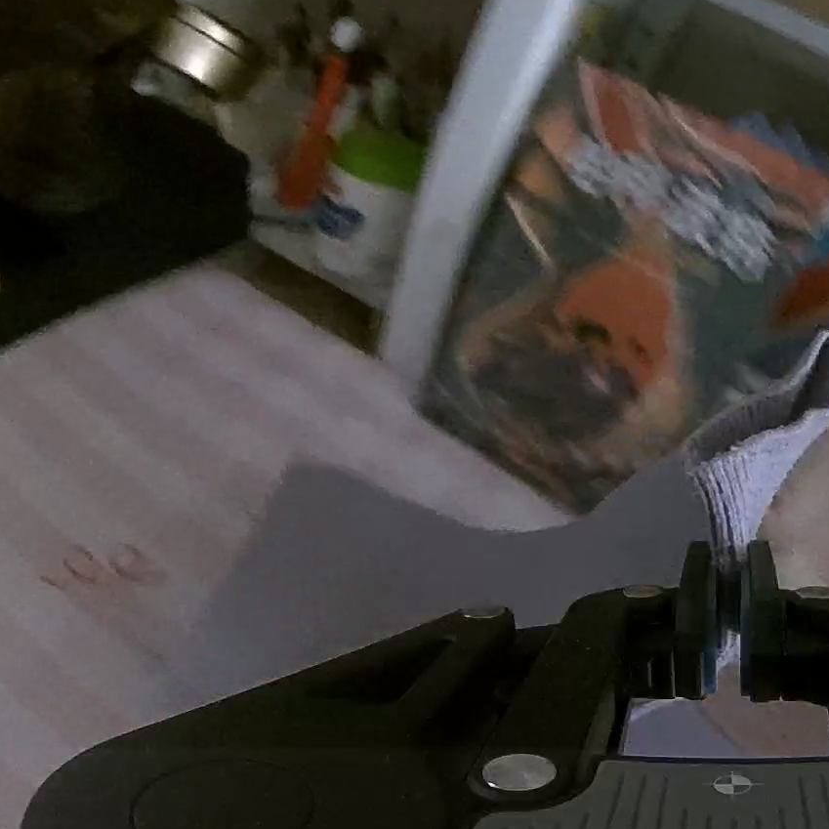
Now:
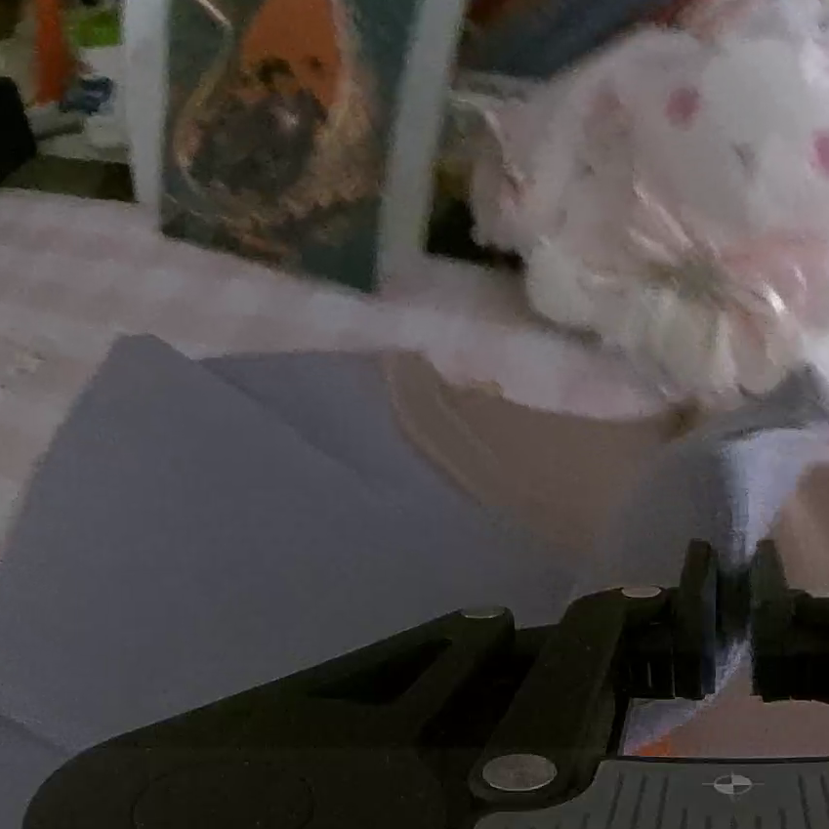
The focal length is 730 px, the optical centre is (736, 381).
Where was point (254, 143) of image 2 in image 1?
[551, 383]
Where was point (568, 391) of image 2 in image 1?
hidden
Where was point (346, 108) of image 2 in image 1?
[660, 400]
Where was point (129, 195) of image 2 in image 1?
[373, 347]
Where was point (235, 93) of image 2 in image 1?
[543, 331]
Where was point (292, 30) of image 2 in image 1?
[621, 307]
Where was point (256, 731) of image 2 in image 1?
on the gripper
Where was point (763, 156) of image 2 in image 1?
out of view
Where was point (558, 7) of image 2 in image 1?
[812, 328]
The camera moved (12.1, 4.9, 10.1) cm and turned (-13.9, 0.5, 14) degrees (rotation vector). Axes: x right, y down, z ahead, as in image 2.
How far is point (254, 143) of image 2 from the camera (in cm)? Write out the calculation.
In image 1: (551, 383)
Lens distortion: too large to triangulate
Estimated depth: about 28.3 cm
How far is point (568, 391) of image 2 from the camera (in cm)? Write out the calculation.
In image 1: hidden, so can't triangulate
Estimated depth: about 29.8 cm
